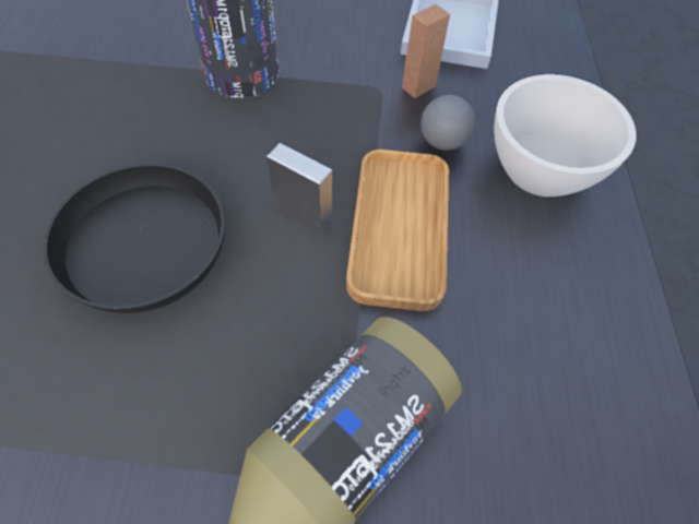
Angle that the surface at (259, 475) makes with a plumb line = 47 deg
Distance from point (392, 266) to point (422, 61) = 18.3 centimeters
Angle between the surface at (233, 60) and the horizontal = 90 deg
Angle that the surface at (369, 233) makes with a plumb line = 90 deg
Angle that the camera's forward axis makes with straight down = 31 deg
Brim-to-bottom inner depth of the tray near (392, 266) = 0.8 centimeters
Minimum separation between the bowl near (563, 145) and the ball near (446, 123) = 1.6 centimeters
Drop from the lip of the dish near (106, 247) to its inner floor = 1.7 centimeters
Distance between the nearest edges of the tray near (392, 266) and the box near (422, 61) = 7.5 centimeters
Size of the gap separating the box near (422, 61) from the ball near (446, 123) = 3.4 centimeters
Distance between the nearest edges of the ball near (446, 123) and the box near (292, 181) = 10.4 centimeters
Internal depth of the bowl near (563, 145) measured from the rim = 4.4 centimeters
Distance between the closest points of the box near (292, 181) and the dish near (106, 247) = 3.7 centimeters
